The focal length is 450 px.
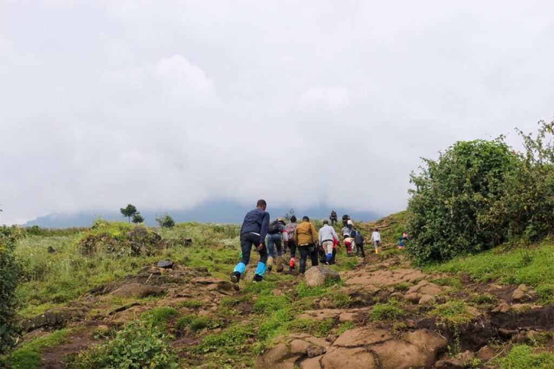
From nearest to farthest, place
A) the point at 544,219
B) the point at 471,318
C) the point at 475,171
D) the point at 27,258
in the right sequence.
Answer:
the point at 471,318 → the point at 544,219 → the point at 475,171 → the point at 27,258

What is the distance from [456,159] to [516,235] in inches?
113

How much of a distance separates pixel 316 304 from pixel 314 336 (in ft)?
5.76

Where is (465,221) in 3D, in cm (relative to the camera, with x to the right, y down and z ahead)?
(489, 95, 1164)

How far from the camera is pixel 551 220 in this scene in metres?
9.98

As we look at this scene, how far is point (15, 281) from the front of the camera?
259 inches

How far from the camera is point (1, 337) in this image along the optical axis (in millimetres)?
6148

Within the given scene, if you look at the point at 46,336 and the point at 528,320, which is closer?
the point at 528,320

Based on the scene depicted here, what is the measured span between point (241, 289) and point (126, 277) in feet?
11.3

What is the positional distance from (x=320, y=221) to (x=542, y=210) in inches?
1045

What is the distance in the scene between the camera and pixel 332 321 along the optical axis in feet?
23.6

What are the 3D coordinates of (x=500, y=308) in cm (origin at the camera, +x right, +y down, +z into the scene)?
(324, 180, 650)

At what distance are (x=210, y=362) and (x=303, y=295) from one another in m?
3.52

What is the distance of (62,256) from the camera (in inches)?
622

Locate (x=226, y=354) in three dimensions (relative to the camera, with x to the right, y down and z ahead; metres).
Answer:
(-0.81, 2.73, 7.20)

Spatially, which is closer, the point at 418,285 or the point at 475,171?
the point at 418,285

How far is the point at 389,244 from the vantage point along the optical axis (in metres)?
23.8

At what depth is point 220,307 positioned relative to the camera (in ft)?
32.0

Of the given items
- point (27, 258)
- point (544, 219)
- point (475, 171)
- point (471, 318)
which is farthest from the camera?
point (27, 258)

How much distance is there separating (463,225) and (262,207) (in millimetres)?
5313

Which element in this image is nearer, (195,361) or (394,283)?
(195,361)

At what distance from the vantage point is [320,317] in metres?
7.45

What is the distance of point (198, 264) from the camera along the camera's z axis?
15.6 metres
